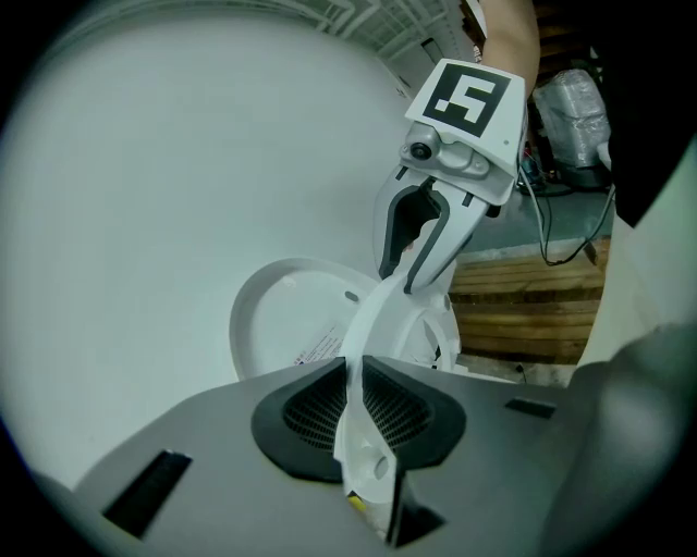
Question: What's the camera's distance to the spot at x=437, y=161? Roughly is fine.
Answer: 109 millimeters

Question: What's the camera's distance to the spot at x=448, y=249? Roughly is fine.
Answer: 121 millimeters

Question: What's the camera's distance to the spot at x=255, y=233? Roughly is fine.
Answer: 331 millimeters

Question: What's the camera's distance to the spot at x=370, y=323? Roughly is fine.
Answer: 126 millimeters

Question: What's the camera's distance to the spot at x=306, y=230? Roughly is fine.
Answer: 410 millimeters

